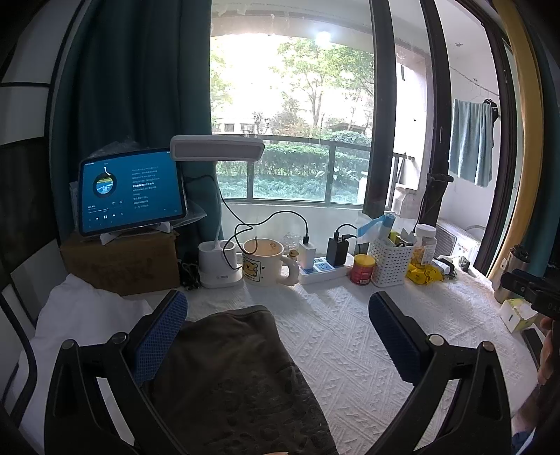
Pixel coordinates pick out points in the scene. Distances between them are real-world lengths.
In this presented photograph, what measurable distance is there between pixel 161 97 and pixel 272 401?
572mm

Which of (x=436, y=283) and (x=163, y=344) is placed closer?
(x=163, y=344)

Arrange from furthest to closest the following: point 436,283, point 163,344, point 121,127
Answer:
point 436,283, point 121,127, point 163,344

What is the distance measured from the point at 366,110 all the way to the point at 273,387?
73.9cm

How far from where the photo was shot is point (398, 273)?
479 millimetres

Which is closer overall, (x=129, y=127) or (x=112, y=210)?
(x=112, y=210)

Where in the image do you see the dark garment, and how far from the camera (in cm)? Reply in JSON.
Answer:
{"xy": [230, 378], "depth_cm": 23.0}

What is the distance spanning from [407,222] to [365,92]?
78.03 inches

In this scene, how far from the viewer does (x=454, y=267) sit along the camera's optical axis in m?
0.503

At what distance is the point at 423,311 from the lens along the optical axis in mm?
388

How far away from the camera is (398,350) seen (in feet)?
0.224

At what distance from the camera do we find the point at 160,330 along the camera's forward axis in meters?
0.075

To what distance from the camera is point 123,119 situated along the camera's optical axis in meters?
0.372

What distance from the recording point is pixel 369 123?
0.584 metres

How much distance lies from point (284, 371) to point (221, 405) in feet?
0.330

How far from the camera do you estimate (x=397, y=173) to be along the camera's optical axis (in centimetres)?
210.0

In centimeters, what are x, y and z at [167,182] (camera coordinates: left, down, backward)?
(23.0, -10.0, -40.0)

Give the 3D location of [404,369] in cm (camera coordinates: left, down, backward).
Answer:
(-5.0, 5.5, -6.1)
